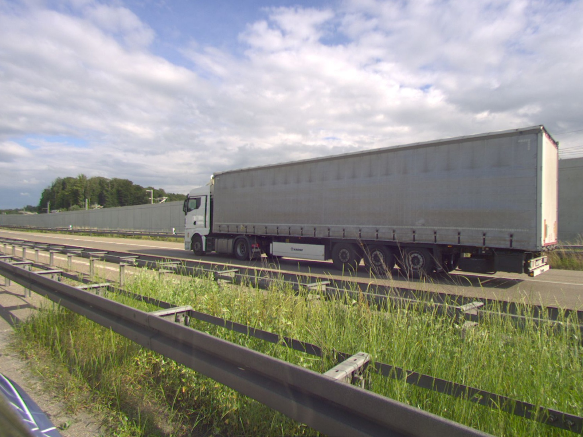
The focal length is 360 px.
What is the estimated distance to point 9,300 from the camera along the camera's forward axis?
725cm

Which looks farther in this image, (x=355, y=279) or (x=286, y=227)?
(x=286, y=227)

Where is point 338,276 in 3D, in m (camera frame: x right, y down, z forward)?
(1.45, 1.74, 11.17)

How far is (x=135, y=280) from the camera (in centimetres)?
1011

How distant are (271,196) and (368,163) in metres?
4.64

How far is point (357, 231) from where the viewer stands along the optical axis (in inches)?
160

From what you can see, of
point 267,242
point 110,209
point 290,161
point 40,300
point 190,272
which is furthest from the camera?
point 110,209

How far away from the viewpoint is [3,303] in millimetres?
6994

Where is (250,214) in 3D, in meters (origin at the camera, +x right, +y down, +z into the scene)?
(-1.76, -0.16, 15.75)

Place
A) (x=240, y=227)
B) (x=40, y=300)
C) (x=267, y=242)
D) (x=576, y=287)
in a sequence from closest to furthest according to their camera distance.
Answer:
(x=40, y=300) → (x=576, y=287) → (x=267, y=242) → (x=240, y=227)

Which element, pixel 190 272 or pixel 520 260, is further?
pixel 520 260

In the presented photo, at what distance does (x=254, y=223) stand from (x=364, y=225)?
211 inches

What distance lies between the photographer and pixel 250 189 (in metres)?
15.8

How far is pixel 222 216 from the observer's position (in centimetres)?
1727

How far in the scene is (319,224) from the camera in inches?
514

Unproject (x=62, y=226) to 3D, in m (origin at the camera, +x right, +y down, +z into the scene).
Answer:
(-43.46, 1.49, 71.22)

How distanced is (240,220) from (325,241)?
5.13 m

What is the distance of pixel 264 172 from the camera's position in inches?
601

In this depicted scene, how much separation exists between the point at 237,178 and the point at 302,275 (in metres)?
7.24

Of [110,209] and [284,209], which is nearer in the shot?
[284,209]

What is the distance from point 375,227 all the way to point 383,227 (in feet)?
1.02

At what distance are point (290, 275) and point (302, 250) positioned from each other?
12.9 ft

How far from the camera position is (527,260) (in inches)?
407
